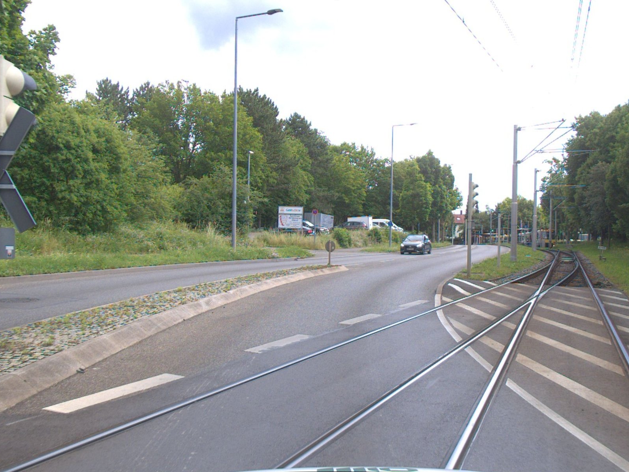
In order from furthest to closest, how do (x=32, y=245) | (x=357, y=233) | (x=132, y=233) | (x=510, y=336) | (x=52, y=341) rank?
(x=357, y=233), (x=132, y=233), (x=32, y=245), (x=510, y=336), (x=52, y=341)

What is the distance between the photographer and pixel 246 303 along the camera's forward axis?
1285 cm

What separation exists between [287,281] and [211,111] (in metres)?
47.6

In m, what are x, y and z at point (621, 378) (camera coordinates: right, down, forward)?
(3.40, 1.50, 6.94)

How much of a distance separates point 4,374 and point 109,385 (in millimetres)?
893

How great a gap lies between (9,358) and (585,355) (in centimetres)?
690

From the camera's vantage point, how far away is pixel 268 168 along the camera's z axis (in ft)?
231

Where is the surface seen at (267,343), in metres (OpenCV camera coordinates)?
(-0.63, 1.36, 8.49)

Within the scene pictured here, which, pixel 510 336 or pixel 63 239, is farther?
pixel 63 239

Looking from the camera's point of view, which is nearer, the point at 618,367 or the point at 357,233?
the point at 618,367

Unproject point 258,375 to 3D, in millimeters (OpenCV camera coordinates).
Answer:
(-577, 1383, 6627)

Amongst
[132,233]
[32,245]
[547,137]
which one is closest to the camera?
[32,245]

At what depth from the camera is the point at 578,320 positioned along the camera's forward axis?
1173cm

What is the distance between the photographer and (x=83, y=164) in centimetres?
2591

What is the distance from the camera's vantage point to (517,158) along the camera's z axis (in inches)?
1343

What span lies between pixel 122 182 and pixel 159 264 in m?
8.38

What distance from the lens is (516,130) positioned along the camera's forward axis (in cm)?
3408

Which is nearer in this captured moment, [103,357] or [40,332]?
[103,357]

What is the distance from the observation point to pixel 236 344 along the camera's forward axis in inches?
327

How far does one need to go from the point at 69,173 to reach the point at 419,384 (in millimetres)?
22345

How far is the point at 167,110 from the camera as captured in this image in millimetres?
62468

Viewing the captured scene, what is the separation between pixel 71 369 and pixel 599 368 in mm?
5863

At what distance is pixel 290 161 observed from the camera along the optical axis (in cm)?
7459
